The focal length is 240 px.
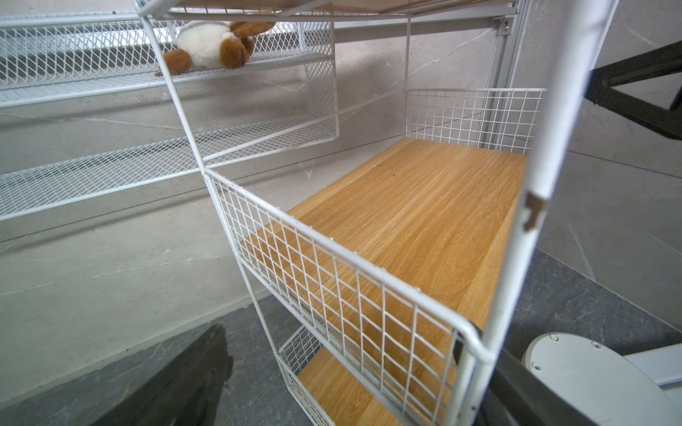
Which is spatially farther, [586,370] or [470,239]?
[586,370]

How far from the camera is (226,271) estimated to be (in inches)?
17.52

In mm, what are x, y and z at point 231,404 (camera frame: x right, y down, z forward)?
(-149, 255, 324)

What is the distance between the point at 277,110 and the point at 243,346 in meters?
0.36

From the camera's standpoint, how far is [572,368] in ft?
0.91

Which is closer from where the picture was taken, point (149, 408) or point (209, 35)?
point (149, 408)

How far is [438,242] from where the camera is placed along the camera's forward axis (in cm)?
18.0

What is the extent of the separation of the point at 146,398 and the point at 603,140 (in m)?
0.64

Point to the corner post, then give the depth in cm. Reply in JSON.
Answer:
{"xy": [546, 147], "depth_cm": 4.3}

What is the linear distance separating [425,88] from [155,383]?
53.5cm

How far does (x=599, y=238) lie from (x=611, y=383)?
0.31 metres

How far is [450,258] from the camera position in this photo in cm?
16.8

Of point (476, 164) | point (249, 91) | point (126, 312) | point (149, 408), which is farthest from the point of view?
point (126, 312)

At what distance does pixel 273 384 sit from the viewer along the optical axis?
0.34 meters

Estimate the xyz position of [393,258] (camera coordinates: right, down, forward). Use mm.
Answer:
(39, 37, 175)

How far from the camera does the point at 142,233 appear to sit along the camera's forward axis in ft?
1.19

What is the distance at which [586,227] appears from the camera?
1.543 ft

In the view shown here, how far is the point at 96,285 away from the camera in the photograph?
0.36 metres
